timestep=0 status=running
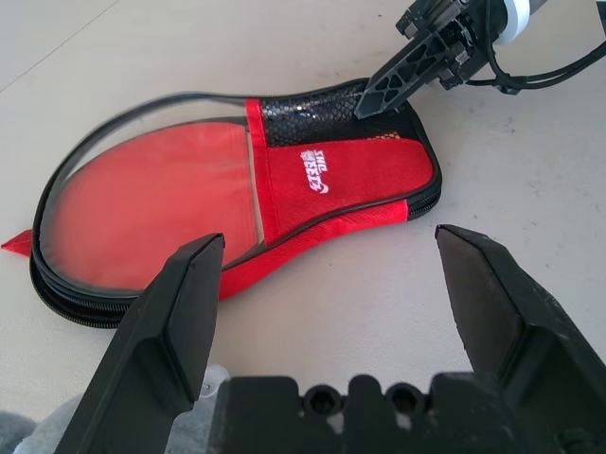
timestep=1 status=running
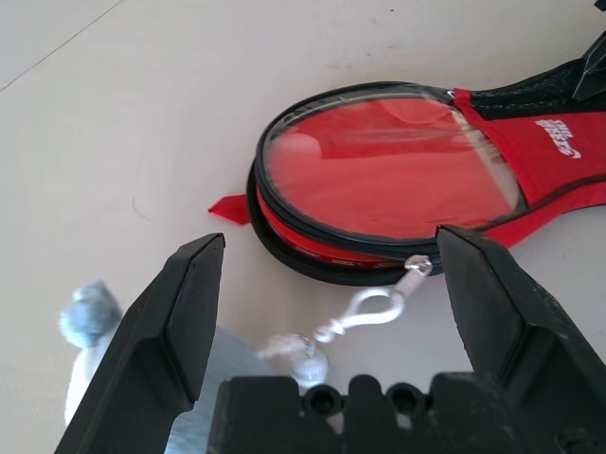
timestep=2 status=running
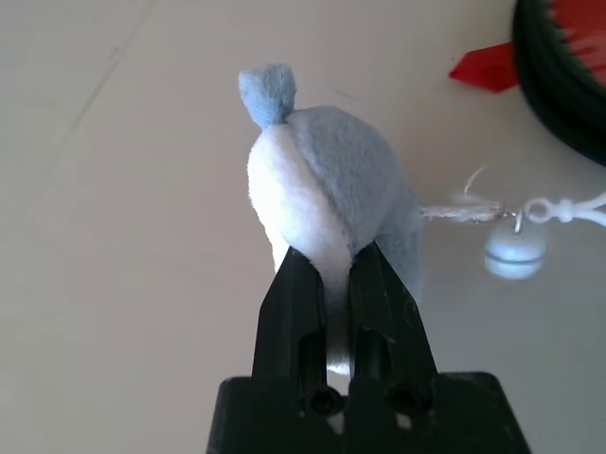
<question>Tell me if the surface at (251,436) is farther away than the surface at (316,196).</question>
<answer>no</answer>
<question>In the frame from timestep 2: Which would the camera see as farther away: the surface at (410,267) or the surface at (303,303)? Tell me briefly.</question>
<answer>It would be the surface at (410,267).</answer>
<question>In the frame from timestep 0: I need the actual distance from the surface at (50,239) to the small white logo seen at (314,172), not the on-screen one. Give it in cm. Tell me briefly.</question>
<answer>I'd say 19.6 cm.</answer>
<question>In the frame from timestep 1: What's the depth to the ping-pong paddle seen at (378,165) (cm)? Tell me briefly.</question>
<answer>26.5 cm, roughly.</answer>
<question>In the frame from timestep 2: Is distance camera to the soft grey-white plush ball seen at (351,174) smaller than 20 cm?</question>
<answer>yes</answer>
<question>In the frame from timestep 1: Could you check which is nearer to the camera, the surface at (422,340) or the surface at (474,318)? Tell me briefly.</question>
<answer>The nearer one is the surface at (474,318).</answer>
